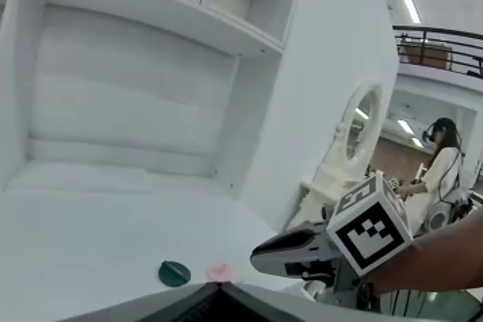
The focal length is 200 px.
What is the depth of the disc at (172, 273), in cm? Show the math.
Real size ≈ 5.6 cm
Endpoints: (157, 273), (191, 273)
Size in the image = 191 − 157 = 34 px
Distance = focal length × real size / size in the image = 200 × 5.6 / 34 = 32.9 cm
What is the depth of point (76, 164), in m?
0.608
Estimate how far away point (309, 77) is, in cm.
95.7
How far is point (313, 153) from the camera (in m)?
1.231
